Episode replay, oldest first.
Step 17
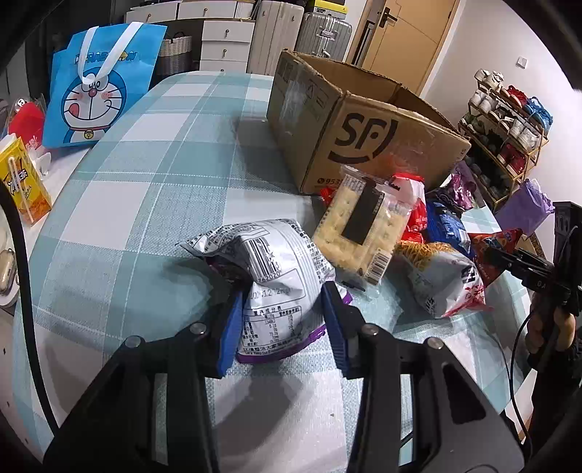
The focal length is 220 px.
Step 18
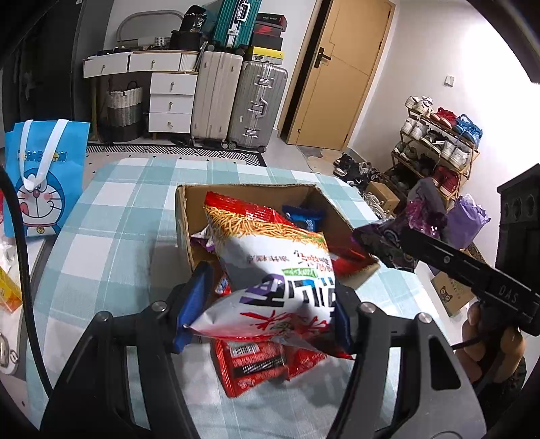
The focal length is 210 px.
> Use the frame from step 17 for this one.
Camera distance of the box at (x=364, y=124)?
0.18 m
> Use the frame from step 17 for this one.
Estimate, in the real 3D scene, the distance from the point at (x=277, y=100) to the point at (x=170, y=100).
0.24 m
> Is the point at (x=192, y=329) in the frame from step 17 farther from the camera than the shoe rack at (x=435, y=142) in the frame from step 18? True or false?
false
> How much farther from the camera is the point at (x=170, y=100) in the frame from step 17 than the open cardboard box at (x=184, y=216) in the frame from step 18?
0.12 m
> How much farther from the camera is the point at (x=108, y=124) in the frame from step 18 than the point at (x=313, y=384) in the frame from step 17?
1.41 m
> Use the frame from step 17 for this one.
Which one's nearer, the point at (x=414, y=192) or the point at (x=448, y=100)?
the point at (x=414, y=192)
